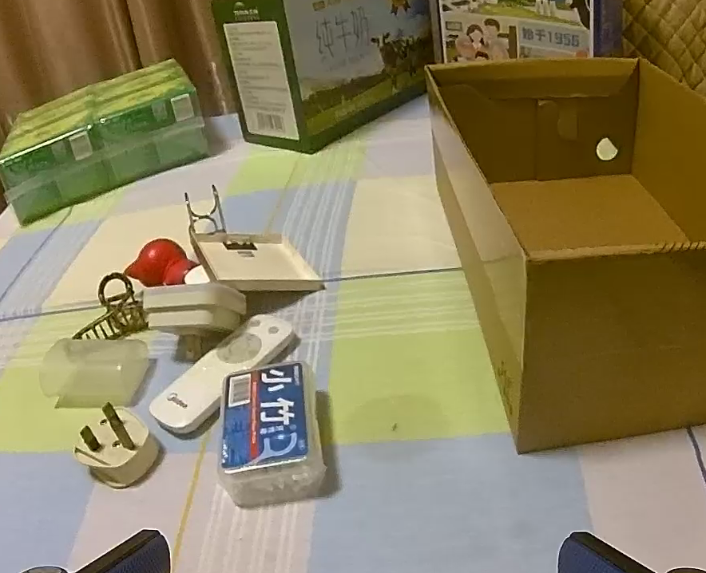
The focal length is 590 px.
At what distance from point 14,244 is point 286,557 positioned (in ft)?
1.841

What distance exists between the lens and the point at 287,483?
30.5 cm

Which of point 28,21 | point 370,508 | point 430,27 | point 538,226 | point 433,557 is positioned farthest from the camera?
point 28,21

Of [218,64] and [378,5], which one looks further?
[218,64]

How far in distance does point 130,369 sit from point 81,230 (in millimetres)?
316

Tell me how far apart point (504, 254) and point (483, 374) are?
0.115 meters

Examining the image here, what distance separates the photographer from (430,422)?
0.347 m

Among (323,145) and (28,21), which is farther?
(28,21)

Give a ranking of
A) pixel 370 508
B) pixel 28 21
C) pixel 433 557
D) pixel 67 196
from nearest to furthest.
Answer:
pixel 433 557, pixel 370 508, pixel 67 196, pixel 28 21

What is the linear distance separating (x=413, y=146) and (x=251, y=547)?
50.5 cm

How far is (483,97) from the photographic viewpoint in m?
0.525

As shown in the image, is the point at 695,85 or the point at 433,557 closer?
the point at 433,557

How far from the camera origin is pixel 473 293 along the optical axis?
1.369 feet

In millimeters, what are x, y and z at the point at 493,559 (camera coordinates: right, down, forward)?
(70, 132, 266)

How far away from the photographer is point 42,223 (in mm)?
679

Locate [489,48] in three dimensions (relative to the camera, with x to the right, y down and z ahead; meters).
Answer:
(0.170, -0.312, 0.717)

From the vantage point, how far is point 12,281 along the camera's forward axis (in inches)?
22.79

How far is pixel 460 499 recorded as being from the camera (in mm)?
299

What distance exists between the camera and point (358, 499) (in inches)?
12.12

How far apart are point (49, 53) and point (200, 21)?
1.582 ft

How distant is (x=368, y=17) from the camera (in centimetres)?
69.3

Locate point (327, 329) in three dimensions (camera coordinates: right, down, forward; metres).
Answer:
(-0.019, 0.031, 0.433)

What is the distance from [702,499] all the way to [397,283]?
0.905 feet
